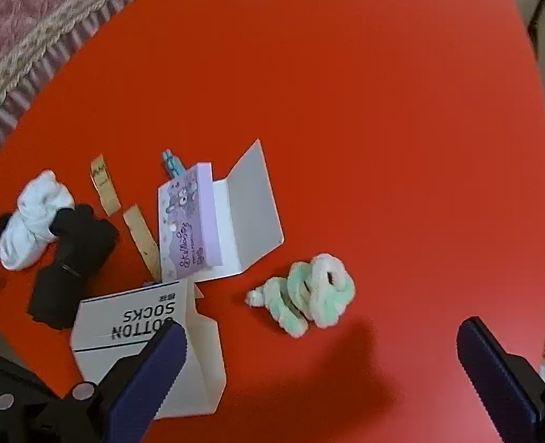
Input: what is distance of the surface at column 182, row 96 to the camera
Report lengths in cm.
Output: 24.7 centimetres
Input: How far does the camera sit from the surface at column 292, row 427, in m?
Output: 0.139 metres
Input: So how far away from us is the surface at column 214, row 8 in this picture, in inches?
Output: 12.3 inches
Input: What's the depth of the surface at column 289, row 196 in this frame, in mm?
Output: 194 millimetres
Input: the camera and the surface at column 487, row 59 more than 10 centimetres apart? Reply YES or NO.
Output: YES
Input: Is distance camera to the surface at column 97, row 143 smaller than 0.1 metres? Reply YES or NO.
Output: NO
